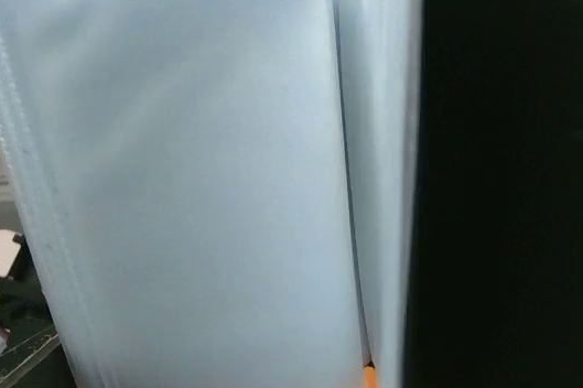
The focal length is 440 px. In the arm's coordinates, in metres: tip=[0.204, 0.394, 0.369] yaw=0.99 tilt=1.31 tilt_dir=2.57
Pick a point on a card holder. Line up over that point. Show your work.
Card holder: pixel (173, 95)
Spot straight below the gripper: (269, 336)
Offset right in the picture ≈ -0.016 m
Offset up in the picture ≈ 0.013 m
Picture right, in the arm's axes = (cos(yaw), sin(yaw)) = (cos(0.99), sin(0.99)) = (0.549, 0.836)
Picture up, in the arm's axes = (-sin(yaw), cos(yaw)) = (-0.836, 0.549)
Move = offset right × picture right + offset up × picture up = -0.016 × (0.549, 0.836) + 0.013 × (-0.836, 0.549) = (-0.020, -0.006) m
New position = tip + move = (0.204, 0.394) + (-0.020, -0.006) = (0.184, 0.388) m
Length of the move = √((-0.020)² + (-0.006)²) = 0.021 m
Lined up already (within 0.02 m)? 0.021 ≥ 0.02, so no
